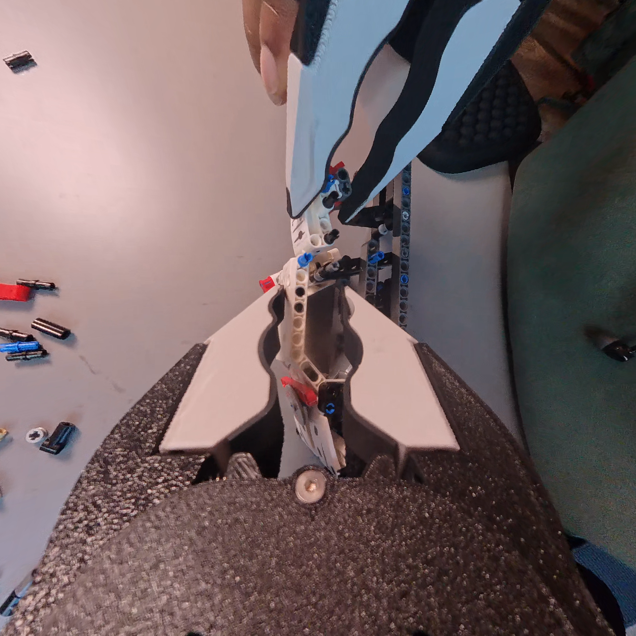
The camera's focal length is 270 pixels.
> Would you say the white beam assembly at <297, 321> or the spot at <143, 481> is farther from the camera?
The white beam assembly at <297, 321>
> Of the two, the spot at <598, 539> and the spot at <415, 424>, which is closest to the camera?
The spot at <415, 424>
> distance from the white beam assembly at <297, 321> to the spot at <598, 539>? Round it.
10 inches
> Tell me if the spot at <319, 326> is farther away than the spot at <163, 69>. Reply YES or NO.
NO
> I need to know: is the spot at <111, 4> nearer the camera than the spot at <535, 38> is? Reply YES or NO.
YES
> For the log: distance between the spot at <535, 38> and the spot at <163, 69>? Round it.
101 inches
